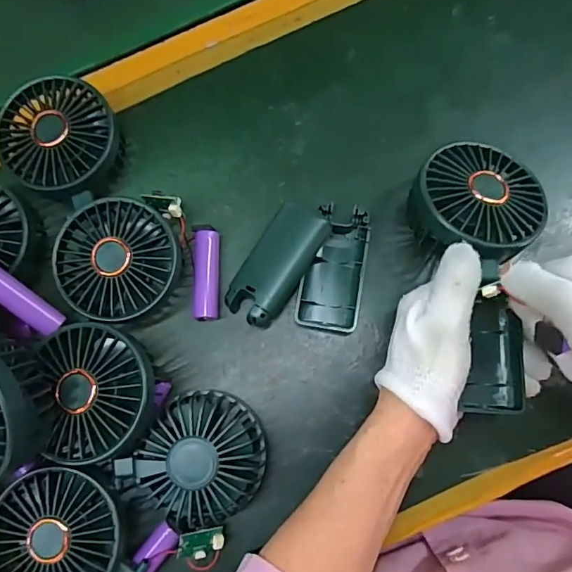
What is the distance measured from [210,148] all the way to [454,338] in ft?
0.786

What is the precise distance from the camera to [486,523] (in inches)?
13.29

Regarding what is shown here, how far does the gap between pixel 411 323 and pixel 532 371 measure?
0.087 metres

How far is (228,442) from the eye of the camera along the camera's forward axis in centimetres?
29.9

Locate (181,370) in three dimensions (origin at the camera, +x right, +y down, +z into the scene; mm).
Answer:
(-79, 64, 348)

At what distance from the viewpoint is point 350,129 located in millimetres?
381

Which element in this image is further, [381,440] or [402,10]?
[402,10]

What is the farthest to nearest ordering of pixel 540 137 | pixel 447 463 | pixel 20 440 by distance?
1. pixel 540 137
2. pixel 447 463
3. pixel 20 440

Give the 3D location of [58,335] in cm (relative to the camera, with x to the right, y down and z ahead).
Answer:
(-14.7, 3.2, 29.8)

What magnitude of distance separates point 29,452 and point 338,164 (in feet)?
0.956

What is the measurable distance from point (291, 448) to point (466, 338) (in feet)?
0.479

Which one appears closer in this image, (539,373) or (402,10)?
(539,373)

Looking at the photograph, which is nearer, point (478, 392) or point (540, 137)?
point (478, 392)

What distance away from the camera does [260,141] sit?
38.4 centimetres

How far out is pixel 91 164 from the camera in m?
0.337

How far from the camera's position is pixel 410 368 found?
273mm

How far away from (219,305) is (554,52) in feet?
1.094

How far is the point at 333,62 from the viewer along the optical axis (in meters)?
0.390

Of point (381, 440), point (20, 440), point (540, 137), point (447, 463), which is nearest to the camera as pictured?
point (20, 440)

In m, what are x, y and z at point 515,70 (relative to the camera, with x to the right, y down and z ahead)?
(0.183, -0.171, 0.389)

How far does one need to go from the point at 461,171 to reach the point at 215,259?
183 millimetres

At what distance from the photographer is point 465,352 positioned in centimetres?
27.5

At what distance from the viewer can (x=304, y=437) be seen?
33.5cm
